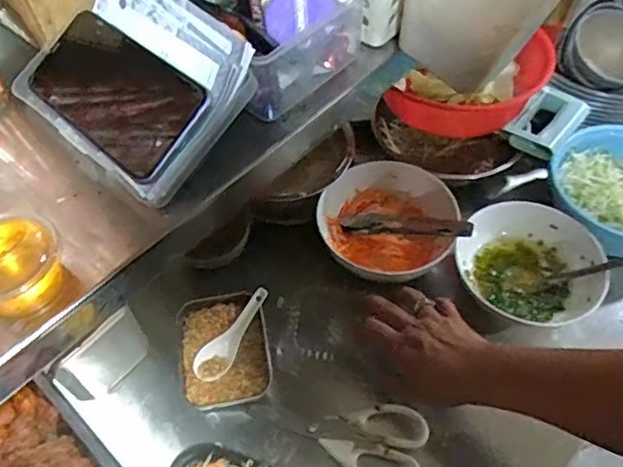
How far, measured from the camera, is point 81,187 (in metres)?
0.516

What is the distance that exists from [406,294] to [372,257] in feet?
0.307

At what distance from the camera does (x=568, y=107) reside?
0.778 meters

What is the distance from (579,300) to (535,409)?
237 mm

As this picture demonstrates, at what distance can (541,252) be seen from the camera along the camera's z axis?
2.495 ft

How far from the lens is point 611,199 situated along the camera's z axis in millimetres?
796

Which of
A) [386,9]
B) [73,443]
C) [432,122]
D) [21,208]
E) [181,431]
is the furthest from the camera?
[432,122]

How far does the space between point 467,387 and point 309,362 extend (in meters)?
0.197

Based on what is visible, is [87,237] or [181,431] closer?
[87,237]

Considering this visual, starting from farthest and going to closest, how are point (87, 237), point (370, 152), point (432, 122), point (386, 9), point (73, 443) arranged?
1. point (370, 152)
2. point (432, 122)
3. point (73, 443)
4. point (87, 237)
5. point (386, 9)

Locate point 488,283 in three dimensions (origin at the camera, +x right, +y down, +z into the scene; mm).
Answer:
(225, 64, 737)

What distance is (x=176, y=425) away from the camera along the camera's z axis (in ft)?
2.265

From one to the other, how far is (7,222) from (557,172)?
0.694 meters

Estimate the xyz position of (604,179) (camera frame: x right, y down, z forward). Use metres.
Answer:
(0.406, -0.075, 0.808)

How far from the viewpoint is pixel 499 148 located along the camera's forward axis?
0.837 meters

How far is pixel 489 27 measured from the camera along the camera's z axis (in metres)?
0.373

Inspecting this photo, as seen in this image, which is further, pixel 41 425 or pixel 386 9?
pixel 41 425

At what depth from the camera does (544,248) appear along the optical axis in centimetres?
75.9

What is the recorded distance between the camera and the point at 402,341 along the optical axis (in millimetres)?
624

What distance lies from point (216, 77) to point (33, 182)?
0.218 m

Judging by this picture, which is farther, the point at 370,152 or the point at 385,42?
the point at 370,152

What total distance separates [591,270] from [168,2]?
1.902 ft

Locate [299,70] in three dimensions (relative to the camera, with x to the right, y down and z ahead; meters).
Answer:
(-0.009, -0.117, 0.413)
